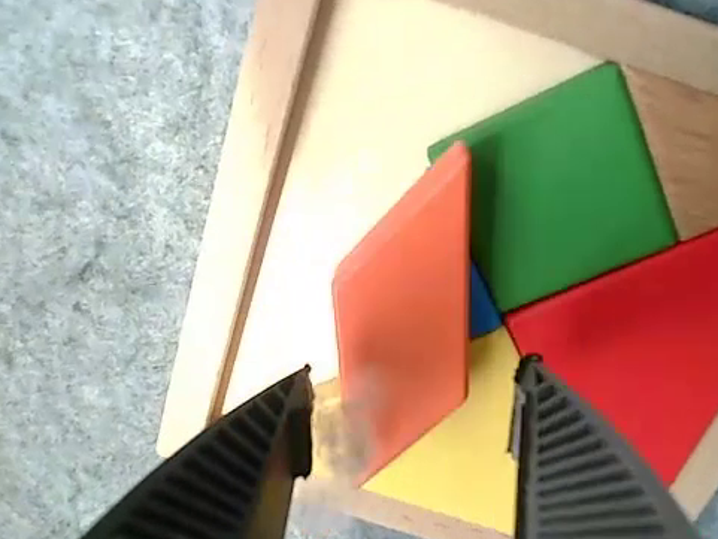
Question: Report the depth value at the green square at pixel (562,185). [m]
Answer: approx. 0.123 m

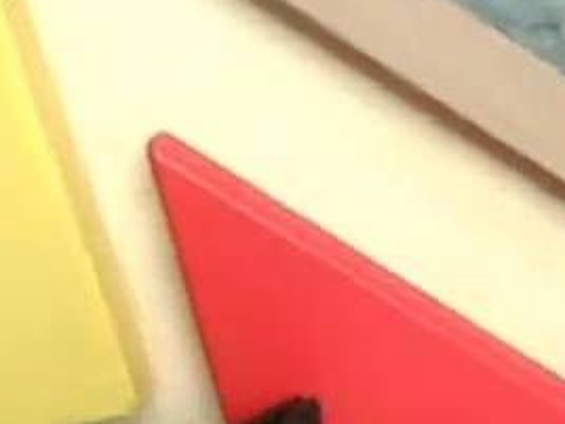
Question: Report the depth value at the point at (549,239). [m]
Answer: approx. 0.115 m

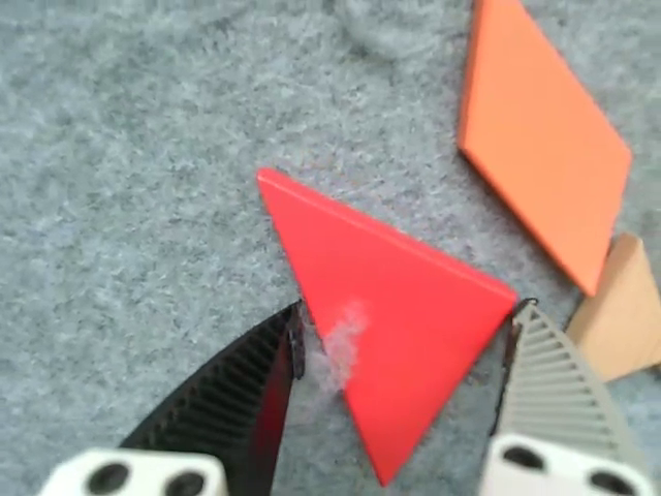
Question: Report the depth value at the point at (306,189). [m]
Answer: approx. 0.110 m

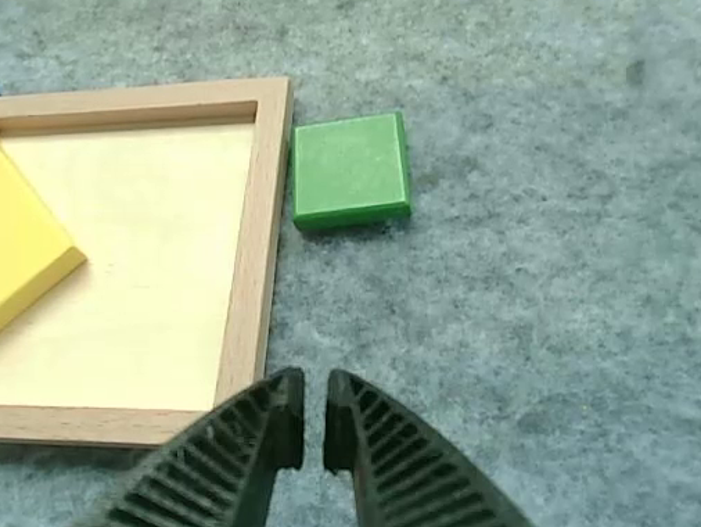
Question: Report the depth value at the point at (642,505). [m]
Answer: approx. 0.146 m

